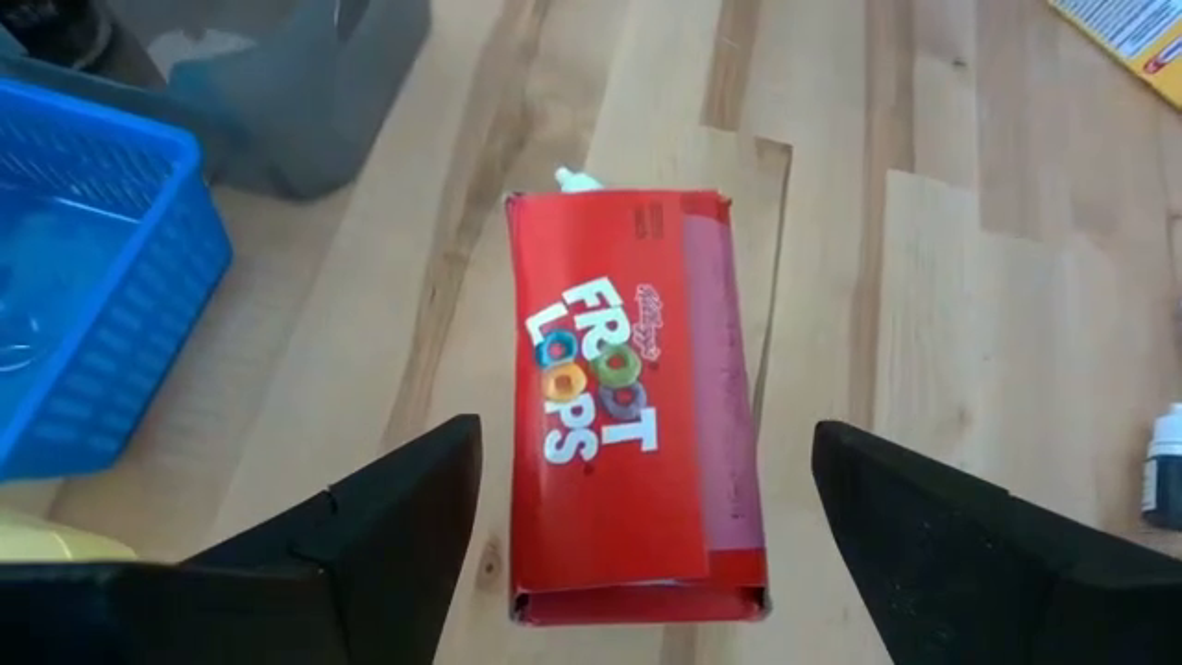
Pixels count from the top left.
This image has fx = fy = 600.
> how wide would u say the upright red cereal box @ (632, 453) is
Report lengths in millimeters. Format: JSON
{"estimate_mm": 37}
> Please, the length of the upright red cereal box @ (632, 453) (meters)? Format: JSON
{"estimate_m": 0.069}
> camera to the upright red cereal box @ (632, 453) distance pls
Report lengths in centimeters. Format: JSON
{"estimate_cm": 8.8}
